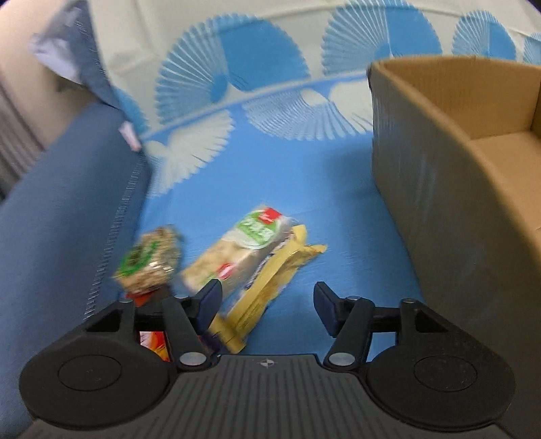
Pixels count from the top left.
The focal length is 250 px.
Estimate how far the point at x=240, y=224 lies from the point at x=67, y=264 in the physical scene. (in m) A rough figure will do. 0.19 m or so.
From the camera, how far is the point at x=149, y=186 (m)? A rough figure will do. It's 0.39 m away.
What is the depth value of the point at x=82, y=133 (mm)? Somewhere near 288 mm.
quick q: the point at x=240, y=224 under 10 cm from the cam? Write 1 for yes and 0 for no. 0
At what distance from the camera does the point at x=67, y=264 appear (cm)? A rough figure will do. About 20 cm.
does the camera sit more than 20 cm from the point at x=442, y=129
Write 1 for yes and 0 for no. 0
